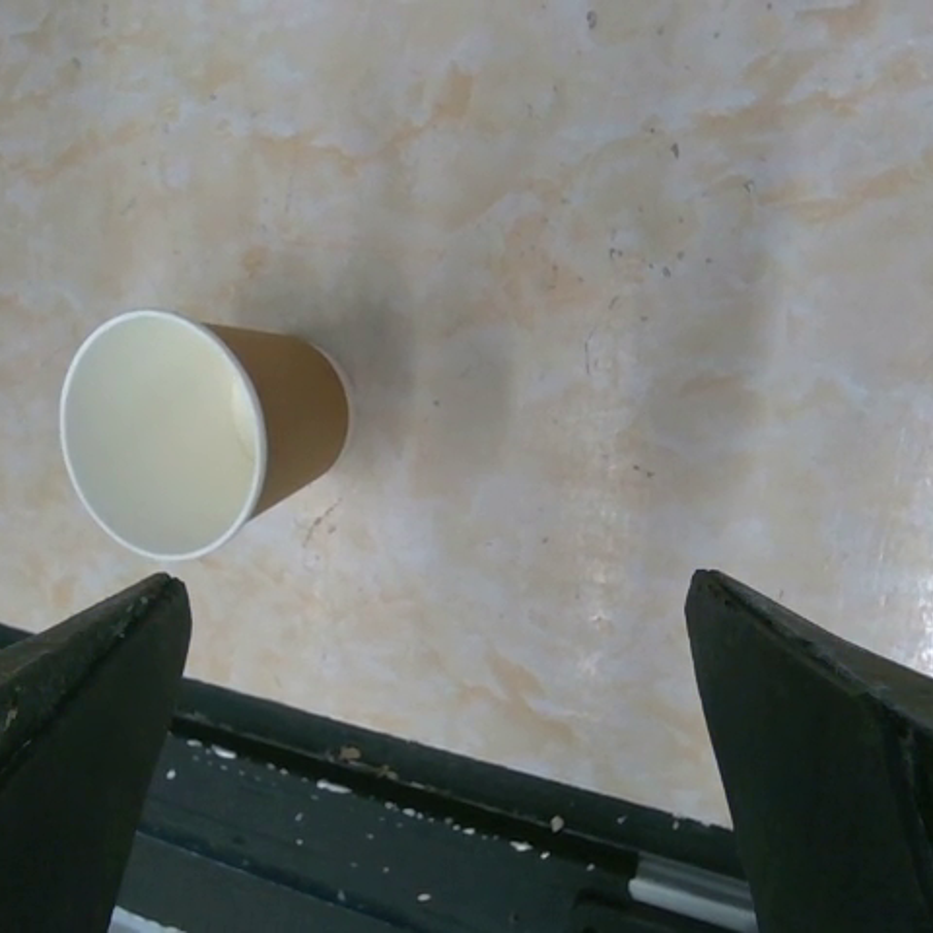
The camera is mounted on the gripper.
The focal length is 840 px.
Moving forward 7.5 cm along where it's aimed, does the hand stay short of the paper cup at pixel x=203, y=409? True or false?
true
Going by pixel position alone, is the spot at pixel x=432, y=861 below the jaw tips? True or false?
True.
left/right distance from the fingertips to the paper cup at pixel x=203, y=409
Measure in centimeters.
Best guess: 10.7 cm to the left.
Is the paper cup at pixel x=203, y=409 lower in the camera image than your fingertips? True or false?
False.
